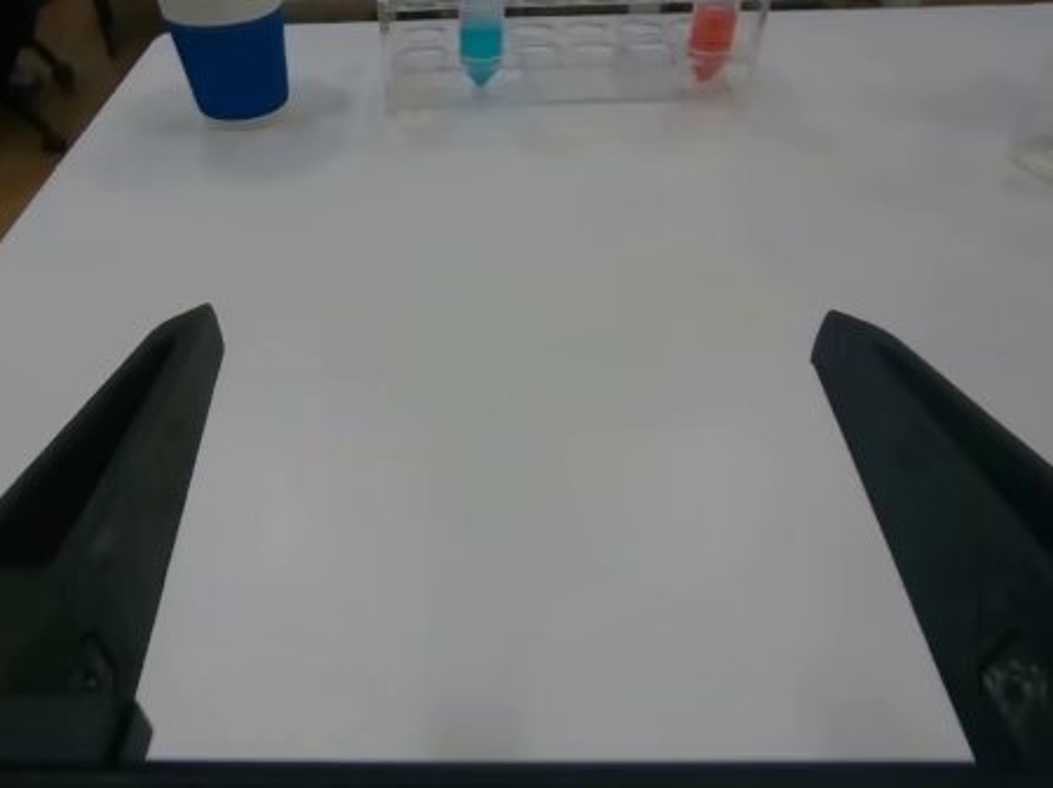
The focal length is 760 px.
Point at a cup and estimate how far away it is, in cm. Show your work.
Position in the image: (228, 10)
Opposite edges: (173, 37), (281, 30)
Size in pixels = sqrt((281 - 173)^2 + (37 - 30)^2) = 108 px
Actual size: about 6.2 cm
Depth = focal length * actual size / size in pixels = 760 * 6.2 / 108 = 43.6 cm
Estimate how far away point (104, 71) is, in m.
2.359
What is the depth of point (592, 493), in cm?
27.3
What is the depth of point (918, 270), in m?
0.362
